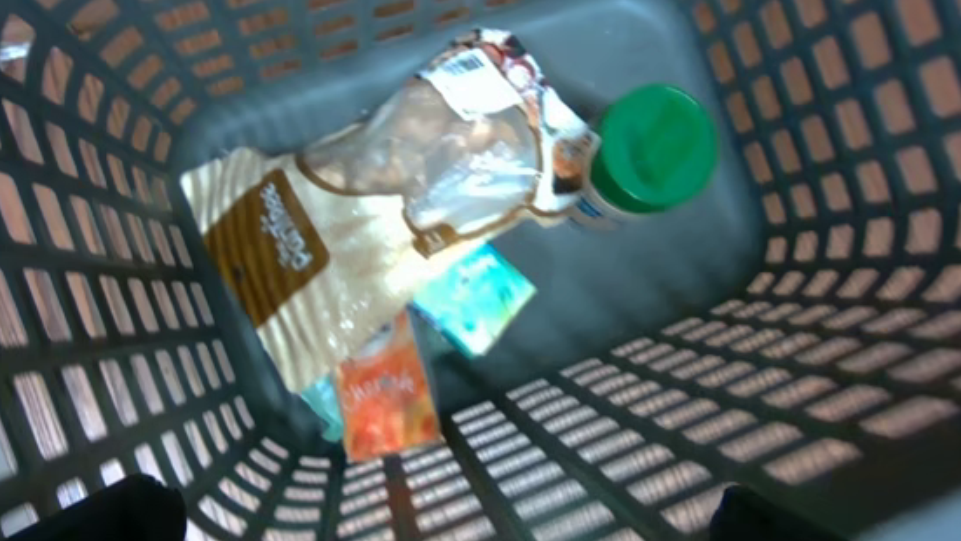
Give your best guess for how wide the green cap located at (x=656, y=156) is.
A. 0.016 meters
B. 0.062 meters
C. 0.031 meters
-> B. 0.062 meters
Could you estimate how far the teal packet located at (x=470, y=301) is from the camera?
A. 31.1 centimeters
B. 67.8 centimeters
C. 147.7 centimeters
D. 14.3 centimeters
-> A. 31.1 centimeters
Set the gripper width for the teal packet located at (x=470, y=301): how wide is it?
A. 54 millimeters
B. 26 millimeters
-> A. 54 millimeters
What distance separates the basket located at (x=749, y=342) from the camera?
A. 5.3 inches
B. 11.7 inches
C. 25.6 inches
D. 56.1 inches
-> B. 11.7 inches
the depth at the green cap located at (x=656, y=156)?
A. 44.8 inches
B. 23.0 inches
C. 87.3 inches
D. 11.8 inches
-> D. 11.8 inches
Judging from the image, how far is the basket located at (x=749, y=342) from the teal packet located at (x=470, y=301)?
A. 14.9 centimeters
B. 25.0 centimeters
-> A. 14.9 centimeters
